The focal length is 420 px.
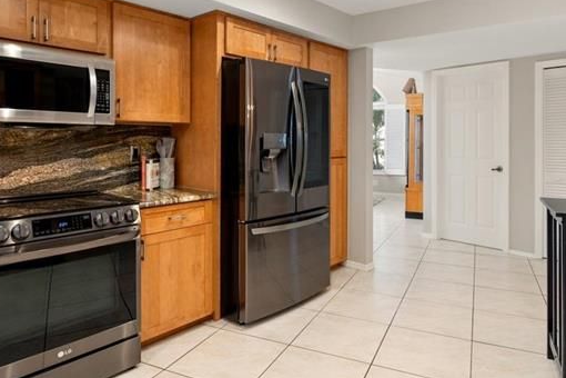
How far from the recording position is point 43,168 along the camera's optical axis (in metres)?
2.73

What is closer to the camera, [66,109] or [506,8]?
[66,109]

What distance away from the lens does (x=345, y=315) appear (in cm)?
325

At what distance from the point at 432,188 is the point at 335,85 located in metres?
2.26

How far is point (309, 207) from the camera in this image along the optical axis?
3.37 m

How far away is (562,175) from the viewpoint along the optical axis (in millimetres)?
4290

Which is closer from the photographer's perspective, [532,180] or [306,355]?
[306,355]

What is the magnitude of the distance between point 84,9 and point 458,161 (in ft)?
14.3

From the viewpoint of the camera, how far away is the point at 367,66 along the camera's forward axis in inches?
157

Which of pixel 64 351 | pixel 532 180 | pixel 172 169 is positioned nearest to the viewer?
pixel 64 351

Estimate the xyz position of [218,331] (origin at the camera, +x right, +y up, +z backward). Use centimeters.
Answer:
(-43, -94, -301)

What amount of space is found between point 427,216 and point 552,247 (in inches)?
120

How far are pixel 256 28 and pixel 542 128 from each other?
10.8 ft

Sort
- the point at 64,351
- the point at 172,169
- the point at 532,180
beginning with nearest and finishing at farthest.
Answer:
1. the point at 64,351
2. the point at 172,169
3. the point at 532,180

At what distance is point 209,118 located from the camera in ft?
9.72

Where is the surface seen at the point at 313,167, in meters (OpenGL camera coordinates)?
(0.26, 0.20, -3.39)

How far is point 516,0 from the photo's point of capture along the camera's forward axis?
2.97 meters

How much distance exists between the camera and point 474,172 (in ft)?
16.3

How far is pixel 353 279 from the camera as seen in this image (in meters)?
4.02

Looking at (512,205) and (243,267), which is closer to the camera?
(243,267)

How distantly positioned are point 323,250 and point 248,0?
2.07 meters

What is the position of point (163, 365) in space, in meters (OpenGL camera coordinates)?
(-0.68, -0.99, -2.61)

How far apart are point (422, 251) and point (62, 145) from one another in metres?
3.91
